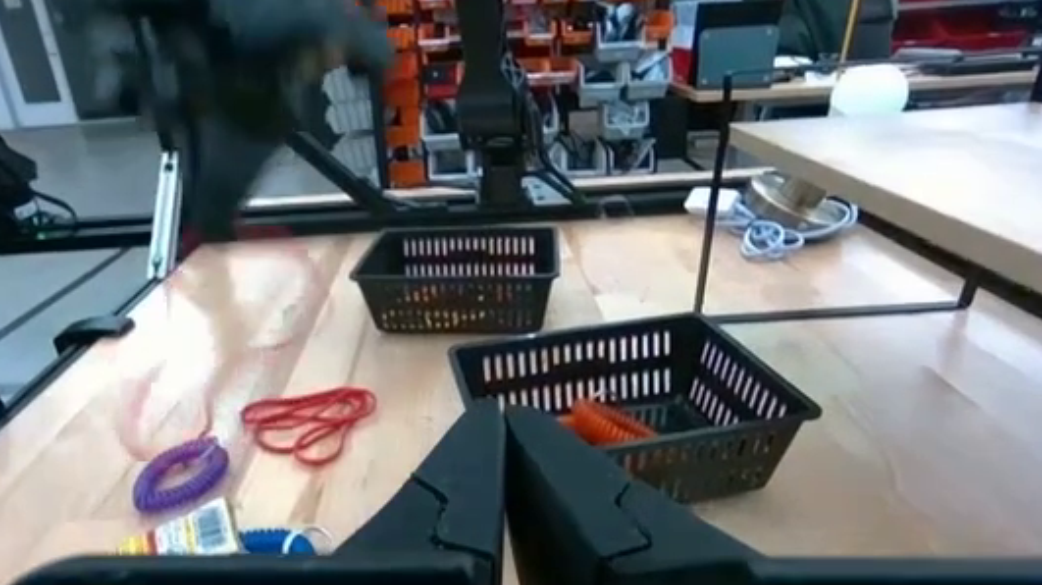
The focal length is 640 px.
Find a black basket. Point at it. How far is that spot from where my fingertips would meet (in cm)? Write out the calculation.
Where the fingertips would meet: at (498, 423), depth ≈ 10.9 cm
Black basket: at (462, 281), depth ≈ 47.1 cm
Forward = object depth - fingertip depth = 47.1 - 10.9 = 36.2 cm
Right of the fingertips ≈ 0.8 cm
Down from the fingertips ≈ -4.4 cm
Distance = √(forward² + right² + down²) = √(36.2² + 0.8² + (-4.4)²) = 36.5 cm
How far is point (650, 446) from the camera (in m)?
0.273
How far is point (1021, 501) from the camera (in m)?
0.300
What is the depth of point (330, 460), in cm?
36.5
